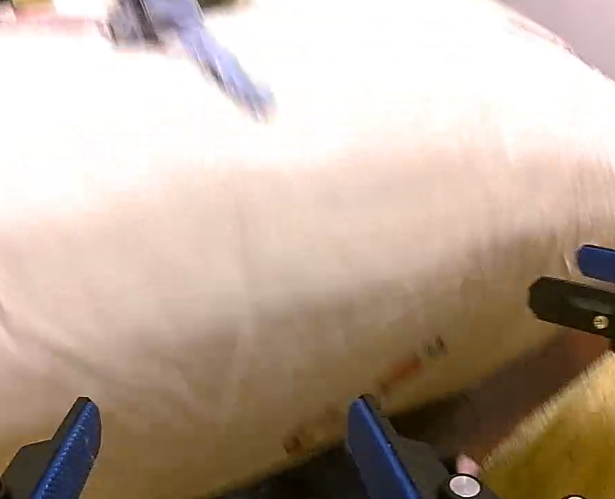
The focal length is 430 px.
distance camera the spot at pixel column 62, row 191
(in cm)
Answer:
About 11.7 cm.
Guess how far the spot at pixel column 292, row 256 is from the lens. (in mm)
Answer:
Roughly 147 mm from the viewpoint.
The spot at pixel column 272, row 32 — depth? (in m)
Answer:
Approximately 0.220 m.
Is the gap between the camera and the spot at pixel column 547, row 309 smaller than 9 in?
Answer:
yes
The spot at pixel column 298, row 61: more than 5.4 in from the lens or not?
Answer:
yes
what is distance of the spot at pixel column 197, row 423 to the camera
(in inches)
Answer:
Roughly 6.4 in from the viewpoint.
